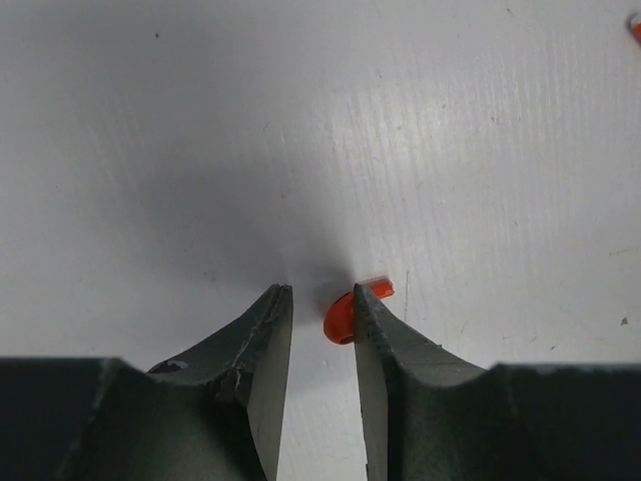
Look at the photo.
What's the distance to the spot at (40, 56) from the camera position?
A) 12.1 cm
B) 19.5 cm
A)
farther from camera: the spot at (141, 28) or the spot at (325, 254)?
A) the spot at (325, 254)
B) the spot at (141, 28)
A)
Where along the depth axis is the spot at (181, 44), counting from the camera?
A) 17.4 cm
B) 24.5 cm
C) 12.4 cm
D) 34.4 cm
C)
Quick one: the spot at (469, 216) nearer the lens than the spot at (431, 50)?
A) No
B) Yes
A)
